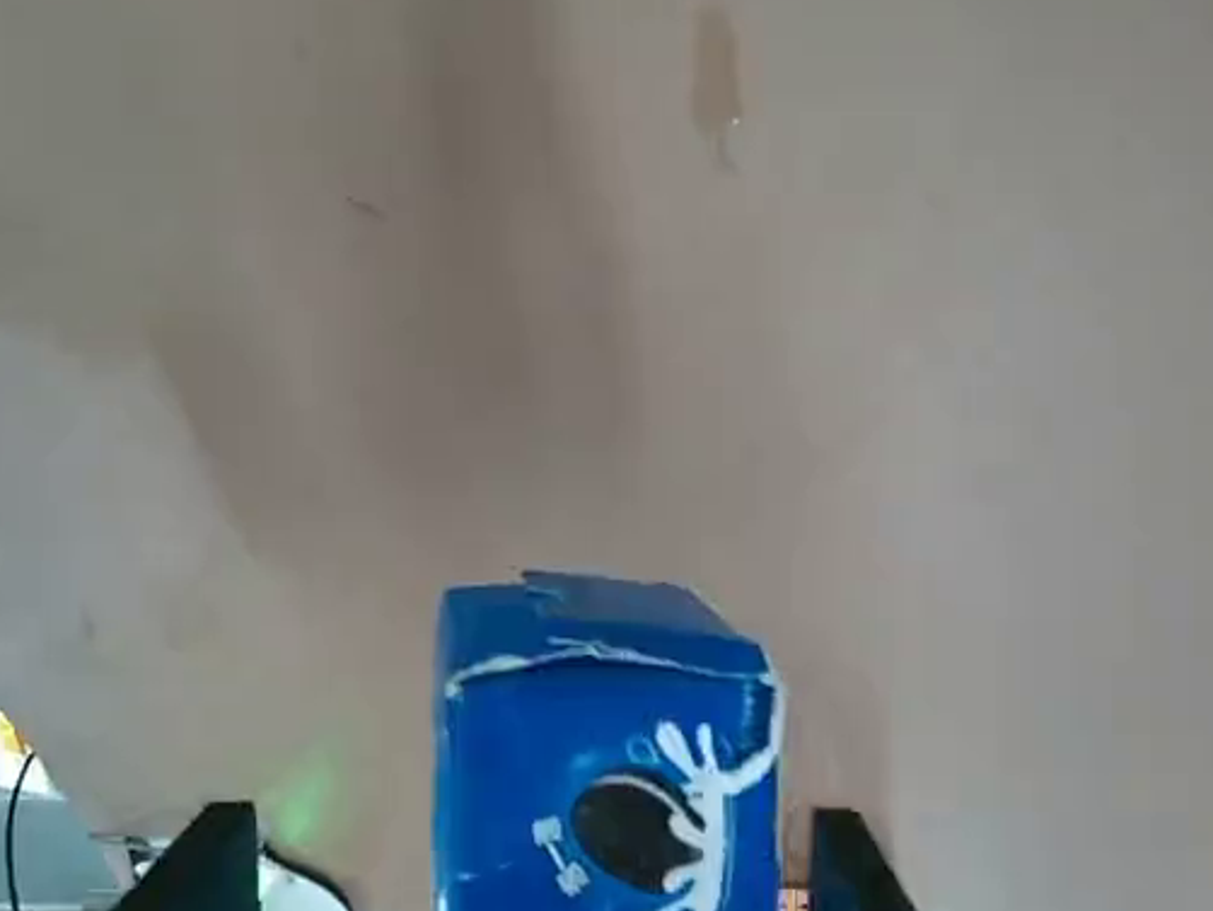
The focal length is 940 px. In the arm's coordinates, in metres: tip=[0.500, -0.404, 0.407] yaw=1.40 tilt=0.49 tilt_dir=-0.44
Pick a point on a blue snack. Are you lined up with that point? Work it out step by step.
Blue snack: at (605, 830)
Where the gripper would land: (539, 820)
Error right in the image ≈ 0.011 m
Error up in the image ≈ 0.005 m
Image right, in the arm's axes = (cos(yaw), sin(yaw)) = (cos(1.40), sin(1.40)) = (0.170, 0.985)
Image up, in the arm's axes = (-sin(yaw), cos(yaw)) = (-0.985, 0.170)
Move = error right × image right + error up × image up = 0.011 × (0.170, 0.985) + 0.005 × (-0.985, 0.170) = (-0.003, 0.012) m
Target = tip + move = (0.500, -0.404) + (-0.003, 0.012) = (0.497, -0.392) m
Distance to move = √((-0.003)² + 0.012²) = 0.012 m
Lined up (within 0.02 m)? 0.012 < 0.02, so yes
